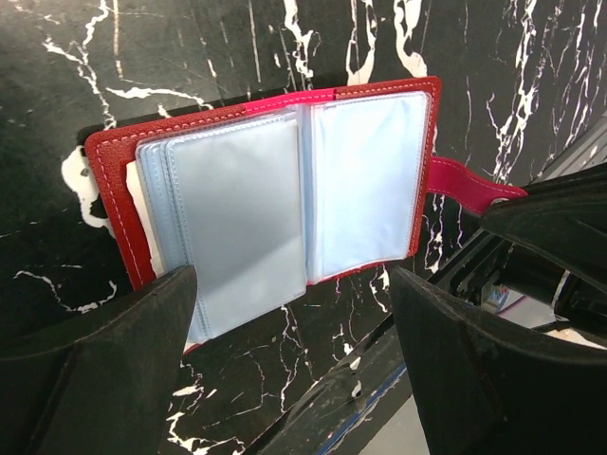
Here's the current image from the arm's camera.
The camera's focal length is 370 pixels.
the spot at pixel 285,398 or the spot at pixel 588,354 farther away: The spot at pixel 285,398
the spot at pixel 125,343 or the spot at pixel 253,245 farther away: The spot at pixel 253,245
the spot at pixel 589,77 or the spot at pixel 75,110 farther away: The spot at pixel 589,77
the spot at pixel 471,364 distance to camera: 3 in
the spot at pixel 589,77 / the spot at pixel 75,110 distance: 19 in
